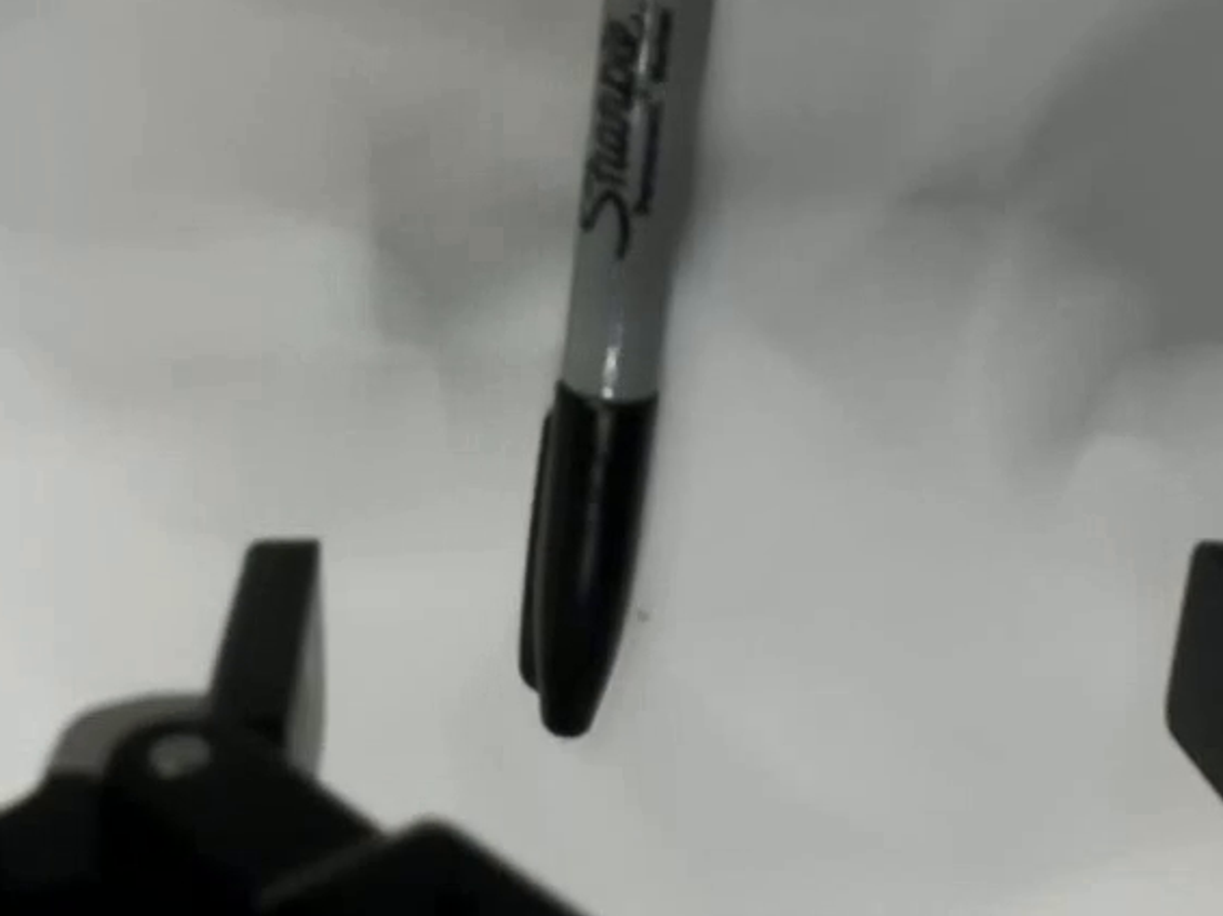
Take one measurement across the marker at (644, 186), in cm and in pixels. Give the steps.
Physical span ≈ 1.3 cm
Edges: (583, 178), (692, 193)
Span in pixels = √((692 - 583)² + (193 - 178)²) = 110 px
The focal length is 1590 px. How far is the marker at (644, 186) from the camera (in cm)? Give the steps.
Depth = focal length × physical span / span in pixels = 1590 × 1.3 / 110 = 18.8 cm
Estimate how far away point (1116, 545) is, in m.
0.20
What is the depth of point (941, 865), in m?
0.22
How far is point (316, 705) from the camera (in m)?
0.14
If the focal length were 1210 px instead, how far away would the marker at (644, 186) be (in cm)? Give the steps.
Depth = focal length × physical span / span in pixels = 1210 × 1.3 / 110 = 14.3 cm
